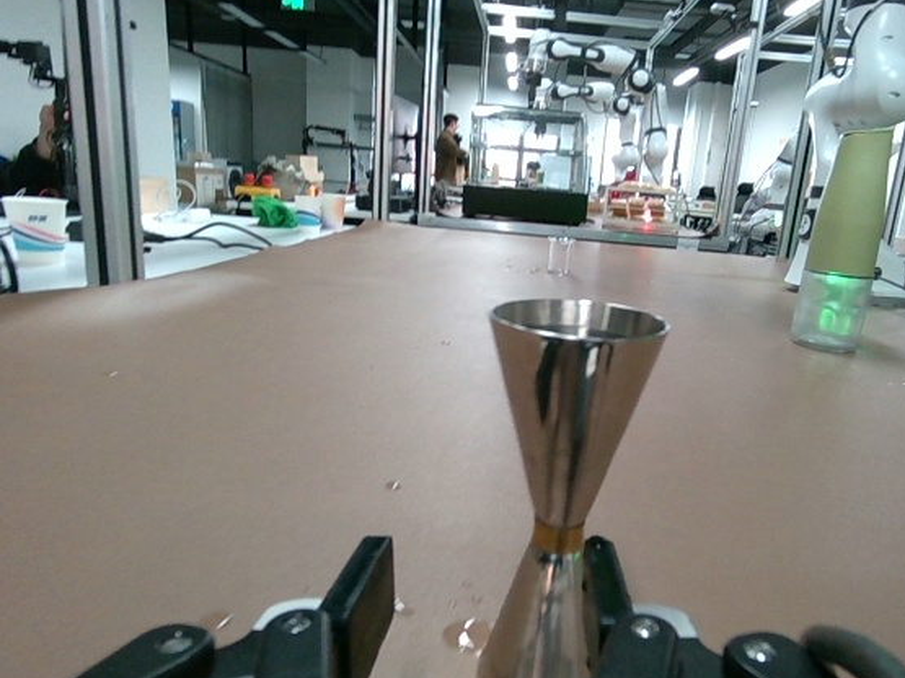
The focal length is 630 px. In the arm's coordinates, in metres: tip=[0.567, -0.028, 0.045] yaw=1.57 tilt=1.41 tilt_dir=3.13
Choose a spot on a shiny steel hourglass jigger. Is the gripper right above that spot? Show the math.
Shiny steel hourglass jigger: at (574, 525)
Where the gripper would land: below the image
Gap right in the image ≈ 0.023 m
Gap up in the image ≈ 0.016 m
Image right, in the arm's axes = (cos(yaw), sin(yaw)) = (cos(1.57), sin(1.57)) = (0.001, 1.000)
Image up, in the arm's axes = (-sin(yaw), cos(yaw)) = (-1.000, 0.001)
Move = gap right · image right + gap up · image up = 0.023 · (0.001, 1.000) + 0.016 · (-1.000, 0.001) = (-0.016, 0.023) m
New position = tip + move = (0.567, -0.028) + (-0.016, 0.023) = (0.551, -0.005) m
Length of the move = √((-0.016)² + 0.023²) = 0.028 m
Lined up (within 0.02 m)? 0.028 ≥ 0.02, so no
